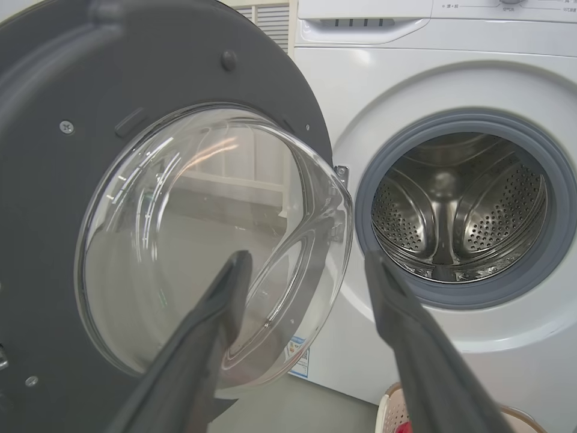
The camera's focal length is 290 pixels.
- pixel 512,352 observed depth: 46.6 centimeters
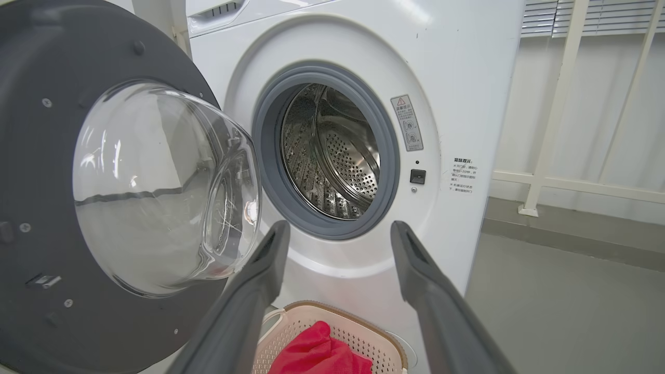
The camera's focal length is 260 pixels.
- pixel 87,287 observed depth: 24.0 centimeters
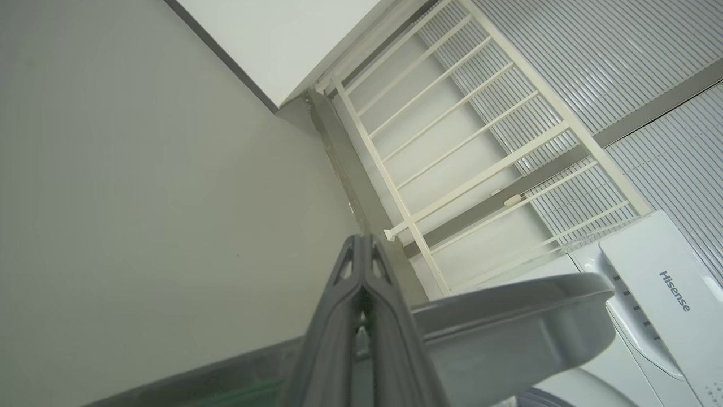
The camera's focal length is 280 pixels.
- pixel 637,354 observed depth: 35.9 centimeters
